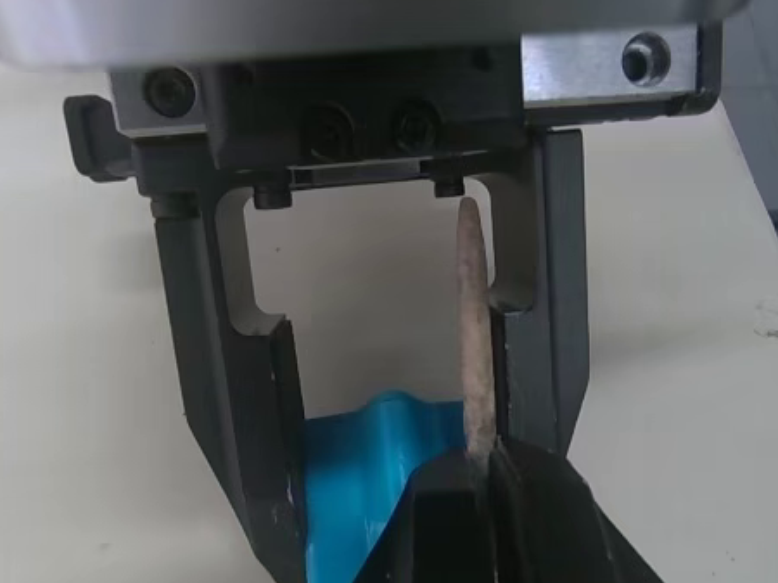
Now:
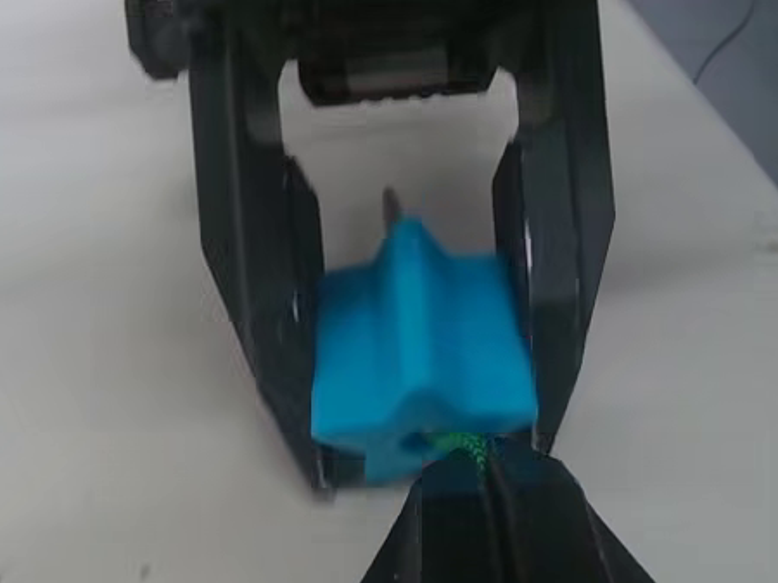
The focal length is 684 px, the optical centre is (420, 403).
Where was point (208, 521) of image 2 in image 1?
[220, 573]
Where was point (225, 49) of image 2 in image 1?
moved
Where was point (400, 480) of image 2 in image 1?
hidden
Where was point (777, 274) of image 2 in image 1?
[767, 361]
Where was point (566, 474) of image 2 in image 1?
on the gripper
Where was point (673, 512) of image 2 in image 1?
out of view
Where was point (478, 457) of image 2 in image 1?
on the gripper
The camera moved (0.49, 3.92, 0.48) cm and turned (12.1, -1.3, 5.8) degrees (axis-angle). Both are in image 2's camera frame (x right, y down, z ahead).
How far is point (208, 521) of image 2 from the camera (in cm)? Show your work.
Same point in image 1: (220, 573)
Lens distortion: small
Corrected for the turn = (220, 573) rotated by (-12.1, 1.3, -5.8) degrees = (248, 756)
Parallax in y = 756 - 521 = 235 px
Pixels from centre = 756 - 403 = 353 px
Depth = (focal length * move down - pixels from centre * move ahead) / parallax = (684 * 3.92 - 353 * 0.48) / 235 = (2681.28 - 169.44) / 235 = 2511.84 / 235 = 10.7 cm
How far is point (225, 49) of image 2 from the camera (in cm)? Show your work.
Same point in image 1: it moved, so can't triangulate
Depth: about 10.0 cm
